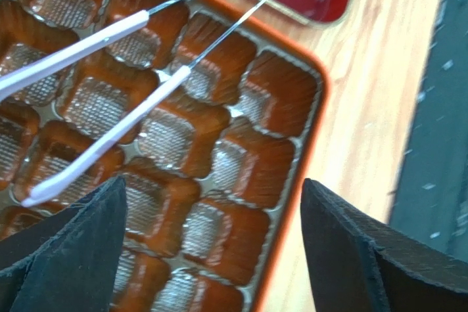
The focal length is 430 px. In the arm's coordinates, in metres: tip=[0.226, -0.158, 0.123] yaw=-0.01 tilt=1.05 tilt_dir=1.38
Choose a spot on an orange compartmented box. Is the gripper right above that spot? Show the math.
Orange compartmented box: pixel (208, 161)
Where the gripper would land: (163, 195)
Error right in the picture ≈ 0.022 m
Error up in the picture ≈ 0.018 m
Picture right, in the arm's axes = (cos(yaw), sin(yaw)) = (cos(-0.01), sin(-0.01)) = (1.000, -0.010)
Picture up, in the arm's axes = (-sin(yaw), cos(yaw)) = (0.010, 1.000)
Move = error right · picture right + error up · picture up = 0.022 · (1.000, -0.010) + 0.018 · (0.010, 1.000) = (0.022, 0.018) m
New position = tip + move = (0.226, -0.158) + (0.022, 0.018) = (0.248, -0.140) m
Length of the move = √(0.022² + 0.018²) = 0.028 m
Lined up (within 0.02 m)? 0.028 ≥ 0.02, so no
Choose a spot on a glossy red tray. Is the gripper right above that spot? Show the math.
Glossy red tray: pixel (328, 5)
Where the gripper would land: (163, 195)
Error right in the picture ≈ 0.124 m
Error up in the picture ≈ 0.141 m
Picture right, in the arm's axes = (cos(yaw), sin(yaw)) = (cos(-0.01), sin(-0.01)) = (1.000, -0.010)
Picture up, in the arm's axes = (-sin(yaw), cos(yaw)) = (0.010, 1.000)
Move = error right · picture right + error up · picture up = 0.124 · (1.000, -0.010) + 0.141 · (0.010, 1.000) = (0.125, 0.140) m
New position = tip + move = (0.226, -0.158) + (0.125, 0.140) = (0.351, -0.018) m
Length of the move = √(0.125² + 0.140²) = 0.188 m
Lined up (within 0.02 m)? 0.188 ≥ 0.02, so no
